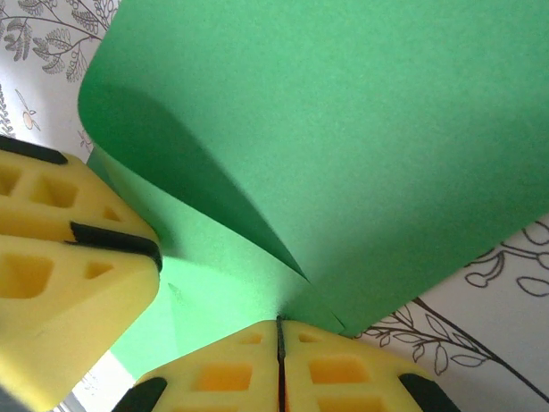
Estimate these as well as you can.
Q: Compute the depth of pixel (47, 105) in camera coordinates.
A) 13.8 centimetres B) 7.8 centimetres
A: A)
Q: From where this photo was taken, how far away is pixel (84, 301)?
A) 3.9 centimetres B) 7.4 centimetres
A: B)
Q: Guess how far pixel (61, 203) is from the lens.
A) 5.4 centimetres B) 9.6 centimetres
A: B)
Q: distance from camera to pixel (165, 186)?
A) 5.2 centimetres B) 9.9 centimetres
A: B)
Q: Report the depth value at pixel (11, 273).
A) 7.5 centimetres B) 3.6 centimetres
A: A)
